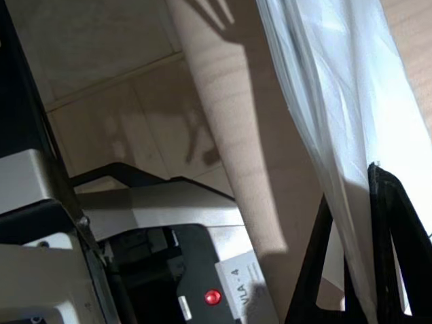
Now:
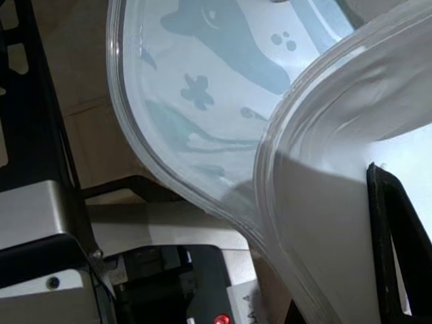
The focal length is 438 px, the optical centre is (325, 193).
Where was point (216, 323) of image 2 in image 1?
[207, 298]
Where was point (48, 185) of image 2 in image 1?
[30, 154]
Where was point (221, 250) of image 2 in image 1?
[206, 228]
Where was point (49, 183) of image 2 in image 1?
[31, 152]
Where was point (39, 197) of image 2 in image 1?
[23, 165]
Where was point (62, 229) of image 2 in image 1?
[47, 195]
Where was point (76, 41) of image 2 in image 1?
[45, 39]
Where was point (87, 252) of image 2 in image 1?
[74, 218]
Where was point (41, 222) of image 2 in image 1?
[26, 189]
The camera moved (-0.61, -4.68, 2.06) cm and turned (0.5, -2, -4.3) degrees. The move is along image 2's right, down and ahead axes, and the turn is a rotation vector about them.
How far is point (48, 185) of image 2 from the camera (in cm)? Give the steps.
Match in image 1: (30, 154)
Lens distortion: small
Without the rotation = (30, 154) rotated by (-0.5, 2, 4.3) degrees = (55, 138)
Parallax in y = 138 - 185 = -47 px
Pixels from centre = 138 - 193 = -55 px
Depth = (focal length * move down - pixels from centre * move ahead) / parallax = (438 * (-4.68) - (-55) * 2.06) / (-47) = (-2049.84 - (-113.3)) / (-47) = -1936.54 / (-47) = 41.2 cm
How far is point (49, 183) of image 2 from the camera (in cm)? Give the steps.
Match in image 1: (31, 152)
Lens distortion: small
Without the rotation = (31, 152) rotated by (-0.5, 2, 4.3) degrees = (57, 136)
Parallax in y = 136 - 183 = -47 px
Pixels from centre = 136 - 193 = -57 px
Depth = (focal length * move down - pixels from centre * move ahead) / parallax = (438 * (-4.68) - (-57) * 2.06) / (-47) = (-2049.84 - (-117.42)) / (-47) = -1932.42 / (-47) = 41.1 cm
